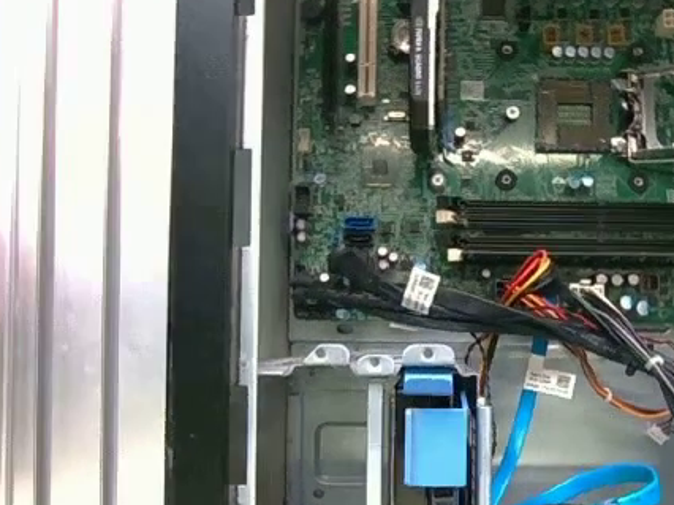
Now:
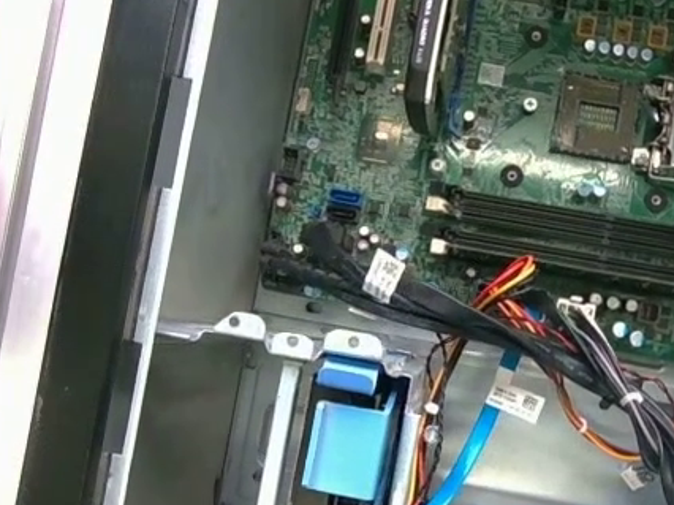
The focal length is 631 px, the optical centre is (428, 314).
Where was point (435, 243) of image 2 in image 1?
[452, 252]
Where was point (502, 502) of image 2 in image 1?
[545, 476]
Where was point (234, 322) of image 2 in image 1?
[320, 353]
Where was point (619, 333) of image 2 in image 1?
[626, 305]
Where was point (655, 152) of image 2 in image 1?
[631, 139]
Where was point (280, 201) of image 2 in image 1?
[301, 237]
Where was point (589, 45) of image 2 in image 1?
[556, 51]
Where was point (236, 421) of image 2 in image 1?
[290, 446]
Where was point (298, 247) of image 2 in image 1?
[324, 276]
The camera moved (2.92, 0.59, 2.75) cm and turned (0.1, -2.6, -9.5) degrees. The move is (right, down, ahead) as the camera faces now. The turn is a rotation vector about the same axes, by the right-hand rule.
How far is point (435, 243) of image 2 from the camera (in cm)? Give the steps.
In image 1: (452, 252)
Lens distortion: small
Without the rotation = (452, 252) rotated by (-0.1, 2.6, 9.5) degrees = (490, 260)
Disparity in x = 490 - 435 = 55 px
Pixels from centre = 490 - 428 = 62 px
Depth = (focal length * move right - pixels from centre * move ahead) / disparity = (631 * 2.92 - 62 * 2.75) / 55 = (1842.52 - 170.5) / 55 = 1672.02 / 55 = 30.4 cm
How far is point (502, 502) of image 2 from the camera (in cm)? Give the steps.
In image 1: (545, 476)
Lens distortion: small
Without the rotation = (545, 476) rotated by (-0.1, 2.6, 9.5) degrees = (546, 498)
Disparity in x = 546 - 502 = 44 px
Pixels from centre = 546 - 428 = 118 px
Depth = (focal length * move right - pixels from centre * move ahead) / disparity = (631 * 2.92 - 118 * 2.75) / 44 = (1842.52 - 324.5) / 44 = 1518.02 / 44 = 34.5 cm
